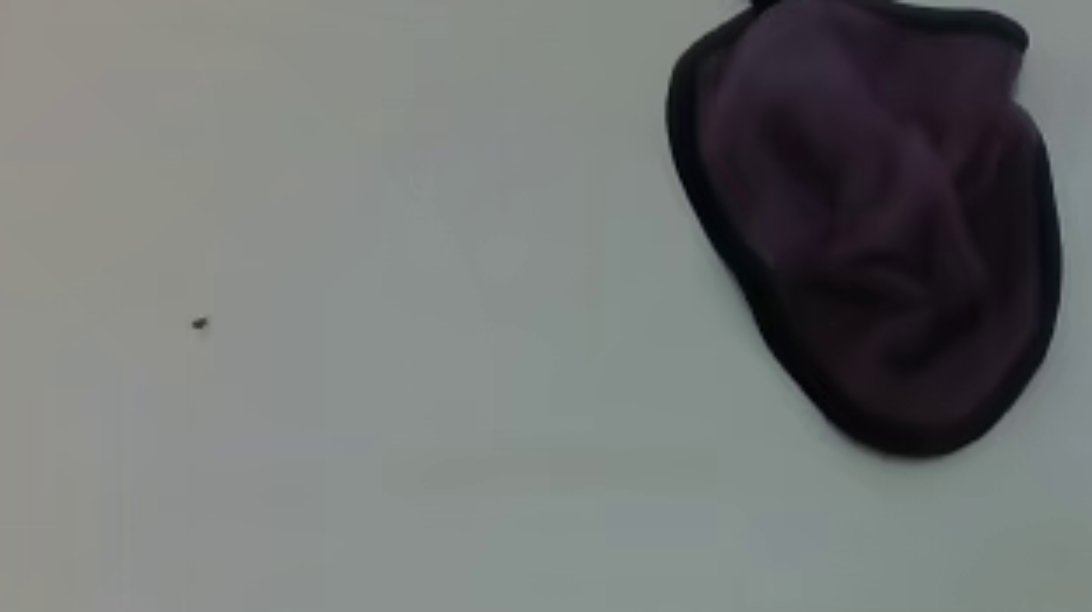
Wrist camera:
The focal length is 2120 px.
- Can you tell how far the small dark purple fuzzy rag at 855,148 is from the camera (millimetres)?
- It's 595 millimetres away.
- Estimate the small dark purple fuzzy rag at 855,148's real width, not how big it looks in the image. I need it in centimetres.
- I'd say 12.5 centimetres.
